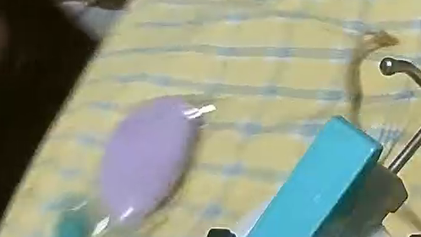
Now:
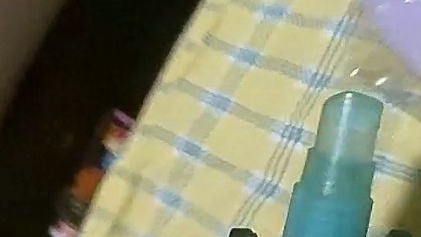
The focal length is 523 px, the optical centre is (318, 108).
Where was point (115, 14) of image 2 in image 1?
[1, 158]
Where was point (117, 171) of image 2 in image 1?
out of view
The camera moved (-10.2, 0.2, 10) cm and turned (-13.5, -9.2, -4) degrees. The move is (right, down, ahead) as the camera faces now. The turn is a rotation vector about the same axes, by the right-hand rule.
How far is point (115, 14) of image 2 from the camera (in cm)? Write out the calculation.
In image 1: (1, 158)
Lens distortion: too large to triangulate
Depth ≈ 76.3 cm
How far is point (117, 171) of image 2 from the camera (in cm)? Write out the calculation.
In image 1: out of view, so can't triangulate
Depth ≈ 29.0 cm
